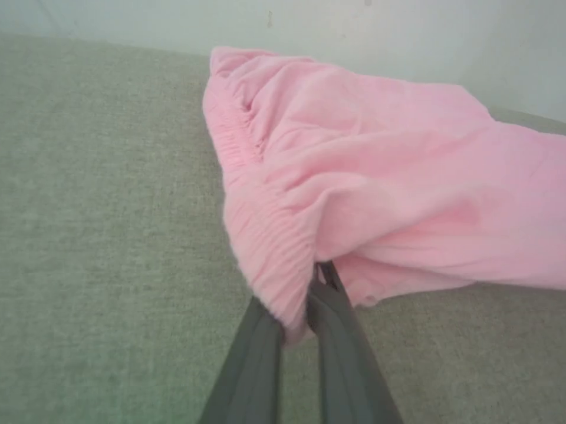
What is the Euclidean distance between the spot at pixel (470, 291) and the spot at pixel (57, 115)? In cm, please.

25.1

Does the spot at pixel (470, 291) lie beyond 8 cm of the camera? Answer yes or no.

yes

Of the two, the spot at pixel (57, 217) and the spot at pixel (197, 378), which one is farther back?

spot at pixel (57, 217)

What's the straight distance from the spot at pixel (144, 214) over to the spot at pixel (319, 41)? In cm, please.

37.9

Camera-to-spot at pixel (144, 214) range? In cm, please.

13.9

